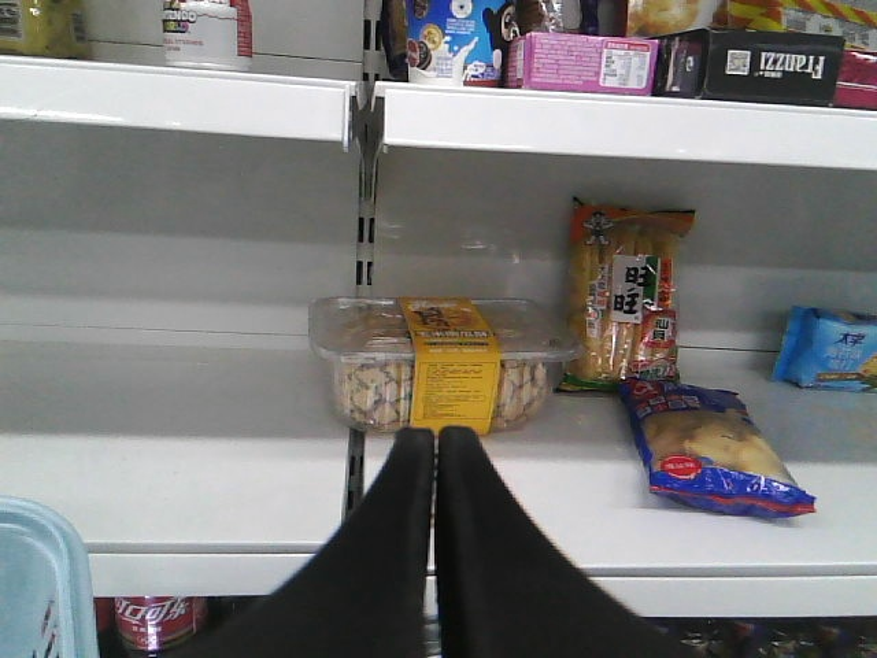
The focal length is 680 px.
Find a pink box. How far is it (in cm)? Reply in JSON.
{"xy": [546, 61], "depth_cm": 43.1}
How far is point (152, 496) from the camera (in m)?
0.506
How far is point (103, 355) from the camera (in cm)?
72.7
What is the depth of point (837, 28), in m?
0.544
